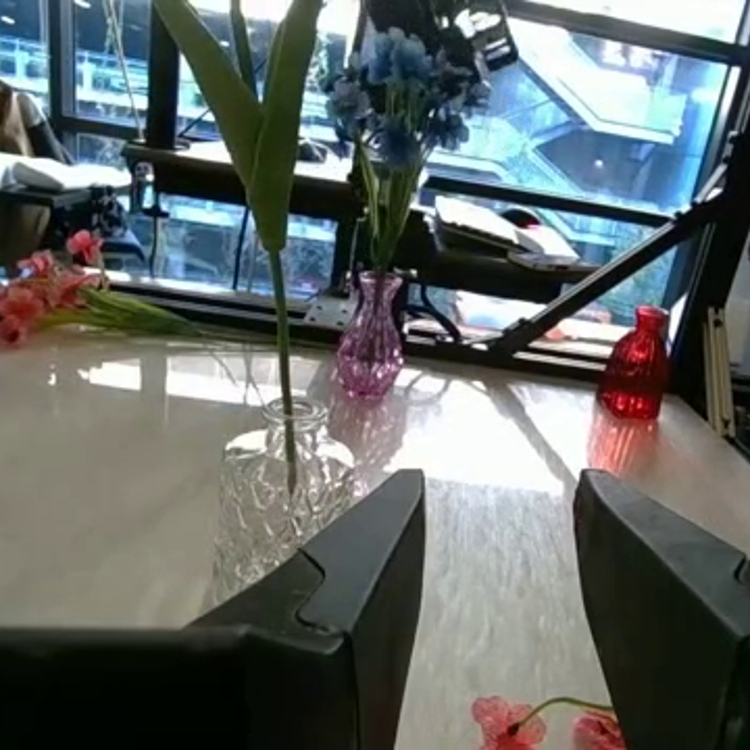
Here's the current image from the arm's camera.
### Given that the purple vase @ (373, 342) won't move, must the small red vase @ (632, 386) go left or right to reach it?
left

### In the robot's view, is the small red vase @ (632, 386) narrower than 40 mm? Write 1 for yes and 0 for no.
0

